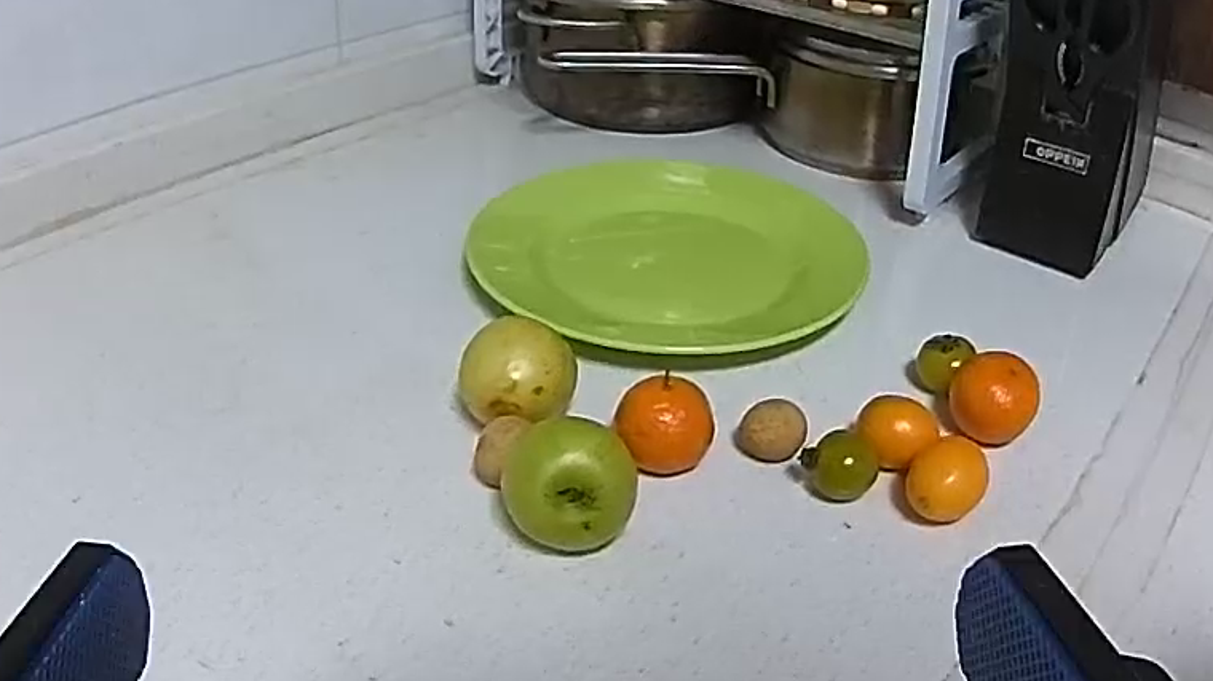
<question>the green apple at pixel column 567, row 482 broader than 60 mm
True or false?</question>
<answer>False.</answer>
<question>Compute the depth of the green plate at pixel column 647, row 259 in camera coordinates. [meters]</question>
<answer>0.549</answer>
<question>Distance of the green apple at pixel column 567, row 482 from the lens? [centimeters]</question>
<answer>34.1</answer>
